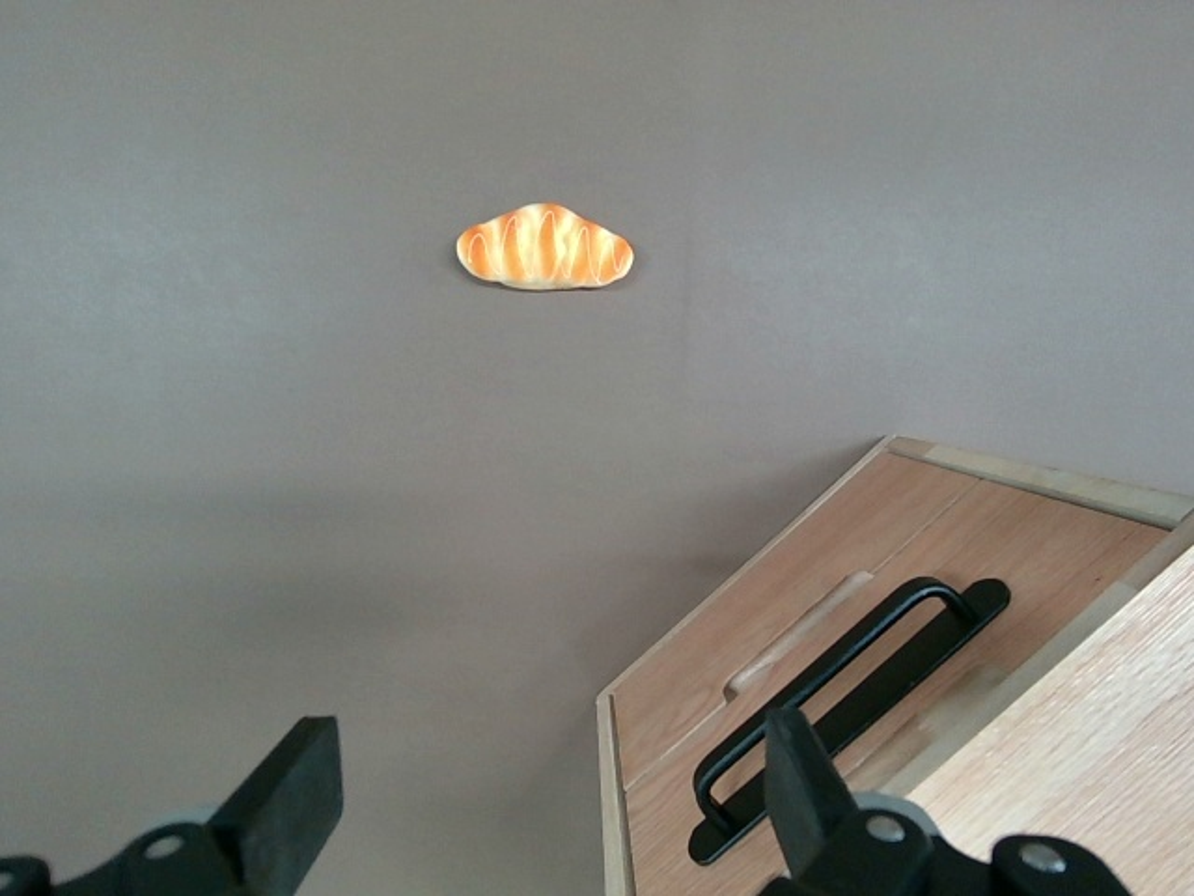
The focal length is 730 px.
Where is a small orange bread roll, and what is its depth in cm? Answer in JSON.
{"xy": [545, 247], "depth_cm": 53.8}
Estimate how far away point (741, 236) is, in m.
0.559
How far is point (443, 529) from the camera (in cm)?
58.3
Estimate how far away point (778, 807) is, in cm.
13.4
